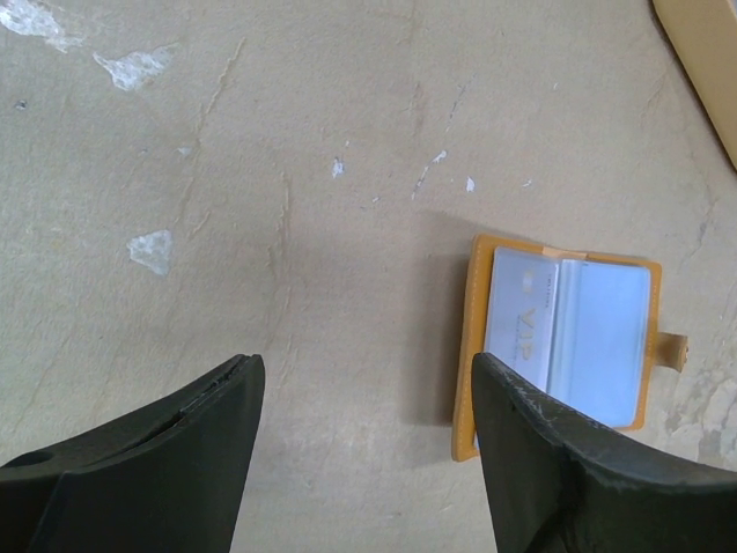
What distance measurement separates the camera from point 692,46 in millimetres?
290

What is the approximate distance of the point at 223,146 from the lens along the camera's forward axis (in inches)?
8.14

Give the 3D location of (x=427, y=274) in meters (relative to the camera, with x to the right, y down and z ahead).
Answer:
(0.029, -0.001, 0.244)

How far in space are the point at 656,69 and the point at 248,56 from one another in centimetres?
25.1

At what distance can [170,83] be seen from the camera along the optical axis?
19.9cm

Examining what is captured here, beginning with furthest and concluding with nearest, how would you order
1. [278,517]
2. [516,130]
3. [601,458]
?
[516,130] > [278,517] > [601,458]

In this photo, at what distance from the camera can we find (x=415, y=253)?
0.241 metres

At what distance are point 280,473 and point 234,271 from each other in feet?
0.298

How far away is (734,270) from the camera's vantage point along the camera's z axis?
0.336 m

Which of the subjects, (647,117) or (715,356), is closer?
(647,117)

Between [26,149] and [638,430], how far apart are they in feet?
1.134

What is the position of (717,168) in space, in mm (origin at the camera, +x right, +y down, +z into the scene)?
(239, -74, 326)

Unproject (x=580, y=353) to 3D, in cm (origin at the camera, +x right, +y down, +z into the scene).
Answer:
(11.6, 4.2, 26.6)

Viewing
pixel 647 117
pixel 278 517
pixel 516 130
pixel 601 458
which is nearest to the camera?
pixel 601 458

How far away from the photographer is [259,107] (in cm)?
21.2

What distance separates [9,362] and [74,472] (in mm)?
149

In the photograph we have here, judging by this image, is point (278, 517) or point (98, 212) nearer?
point (98, 212)

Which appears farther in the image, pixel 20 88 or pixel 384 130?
pixel 384 130

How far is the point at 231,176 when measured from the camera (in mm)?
208

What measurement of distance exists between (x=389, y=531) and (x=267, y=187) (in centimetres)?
17.2

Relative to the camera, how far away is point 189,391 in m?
0.109

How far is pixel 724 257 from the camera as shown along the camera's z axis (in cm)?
33.2

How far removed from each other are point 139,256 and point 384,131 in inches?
4.71
